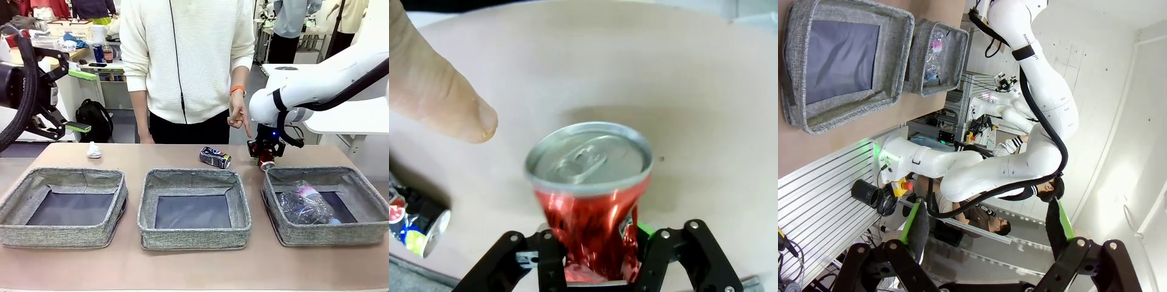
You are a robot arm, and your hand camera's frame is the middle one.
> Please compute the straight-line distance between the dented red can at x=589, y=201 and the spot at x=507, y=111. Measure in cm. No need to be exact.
About 7 cm.
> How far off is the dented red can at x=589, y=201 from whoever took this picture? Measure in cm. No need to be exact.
It's about 10 cm away.
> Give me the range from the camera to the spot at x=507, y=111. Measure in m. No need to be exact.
Close to 0.13 m.
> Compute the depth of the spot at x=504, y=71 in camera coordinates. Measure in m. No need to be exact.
Approximately 0.12 m.
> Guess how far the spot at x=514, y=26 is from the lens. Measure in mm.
Around 109 mm.
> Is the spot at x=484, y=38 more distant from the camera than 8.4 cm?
Yes.
